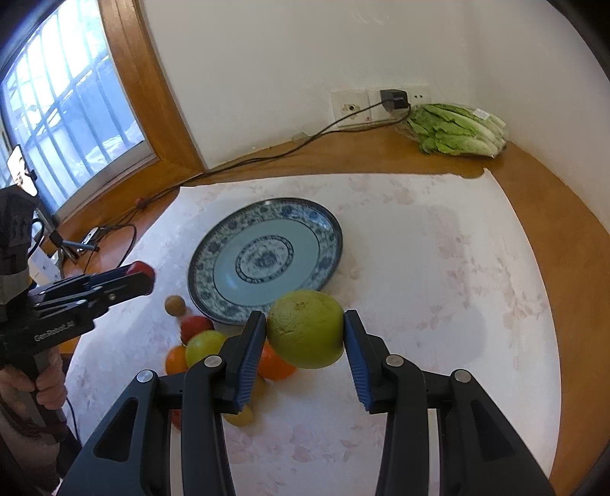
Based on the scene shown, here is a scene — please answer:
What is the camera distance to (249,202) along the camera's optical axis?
1.171ft

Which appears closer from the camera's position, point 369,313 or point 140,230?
point 369,313

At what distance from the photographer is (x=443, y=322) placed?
16.5 centimetres

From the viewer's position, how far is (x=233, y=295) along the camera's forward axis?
231 millimetres

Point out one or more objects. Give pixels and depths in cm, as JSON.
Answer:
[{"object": "small brown fruit", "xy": [175, 305], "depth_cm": 22.1}, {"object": "large green citrus fruit", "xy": [305, 327], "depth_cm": 10.7}, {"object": "white floral cloth", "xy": [438, 289], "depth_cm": 18.6}, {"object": "yellow-green fruit", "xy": [204, 346], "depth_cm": 15.7}]

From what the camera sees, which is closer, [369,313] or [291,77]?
[369,313]

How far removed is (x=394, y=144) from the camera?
15.65 inches

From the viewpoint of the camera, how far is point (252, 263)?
0.839 feet

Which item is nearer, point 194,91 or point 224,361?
point 224,361

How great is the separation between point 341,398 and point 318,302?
9.2 cm

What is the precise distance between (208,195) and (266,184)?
0.119 meters

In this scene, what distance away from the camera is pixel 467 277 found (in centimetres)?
18.2

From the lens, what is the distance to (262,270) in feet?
0.807

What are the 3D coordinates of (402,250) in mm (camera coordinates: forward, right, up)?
(226, 101, 7)

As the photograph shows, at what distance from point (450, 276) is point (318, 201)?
0.195 metres

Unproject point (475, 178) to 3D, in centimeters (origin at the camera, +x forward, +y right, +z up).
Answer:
(27.9, 26.8, 12.2)

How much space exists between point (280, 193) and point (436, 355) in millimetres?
304

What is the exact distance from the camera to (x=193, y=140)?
1.493 ft
